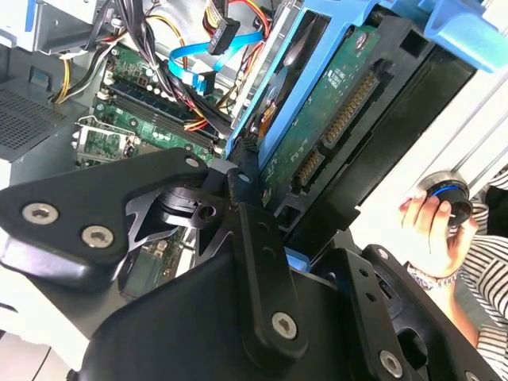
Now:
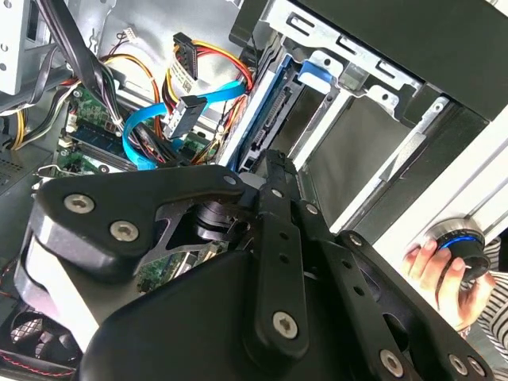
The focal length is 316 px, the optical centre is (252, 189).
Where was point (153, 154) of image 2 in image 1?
[182, 100]
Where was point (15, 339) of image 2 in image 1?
hidden
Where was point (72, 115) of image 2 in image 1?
[109, 72]
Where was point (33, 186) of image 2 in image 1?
[73, 135]
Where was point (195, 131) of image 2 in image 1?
[216, 87]
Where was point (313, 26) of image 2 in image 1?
out of view
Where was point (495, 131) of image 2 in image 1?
[475, 88]
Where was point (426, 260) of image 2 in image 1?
[418, 208]
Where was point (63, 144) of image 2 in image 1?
[102, 96]
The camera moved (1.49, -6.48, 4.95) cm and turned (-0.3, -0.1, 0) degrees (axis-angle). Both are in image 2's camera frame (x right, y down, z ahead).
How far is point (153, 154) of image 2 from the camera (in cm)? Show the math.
Match in image 1: (182, 100)
Lens distortion: small
Without the rotation = (182, 100) rotated by (0.3, 0.1, 0) degrees = (182, 98)
Shift in y = 98 - 154 = -56 px
Pixels from centre = 98 - 189 = -91 px
Depth = (focal length * move down - pixels from centre * move ahead) / shift = (316 * (-6.48) - (-91) * 4.95) / (-56) = (-2047.68 - (-450.45)) / (-56) = -1597.23 / (-56) = 28.5 cm
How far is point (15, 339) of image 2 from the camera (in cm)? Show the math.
Match in image 1: hidden, so can't triangulate
Depth ~ 31.5 cm
